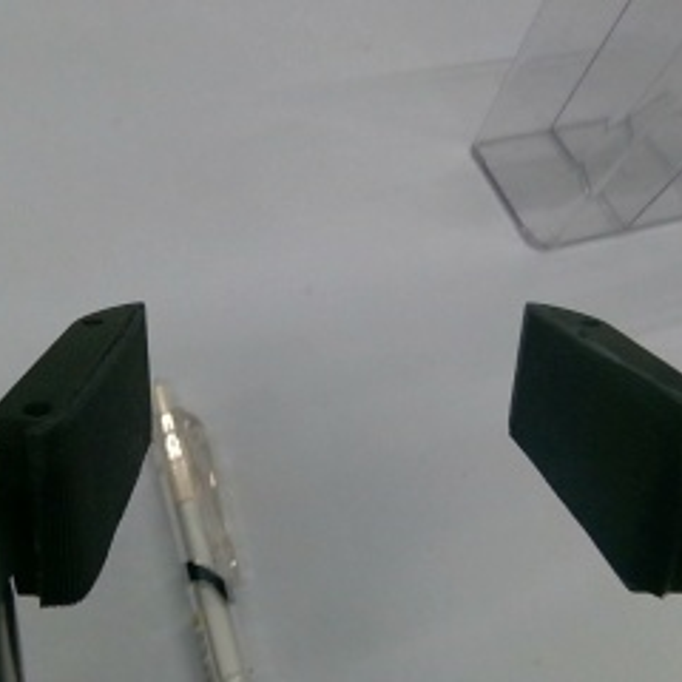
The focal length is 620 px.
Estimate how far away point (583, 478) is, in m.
0.090
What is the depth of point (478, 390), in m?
0.206
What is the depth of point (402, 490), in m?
0.187
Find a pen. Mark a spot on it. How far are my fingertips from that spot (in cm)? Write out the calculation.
Where the fingertips would meet: at (348, 352), depth ≈ 11.2 cm
Pen: at (191, 547), depth ≈ 17.0 cm
Forward = object depth - fingertip depth = 17.0 - 11.2 = 5.8 cm
Right of the fingertips ≈ -3.8 cm
Down from the fingertips ≈ 5.5 cm
Total distance = √(forward² + right² + down²) = √(5.8² + (-3.8)² + 5.5²) = 8.9 cm
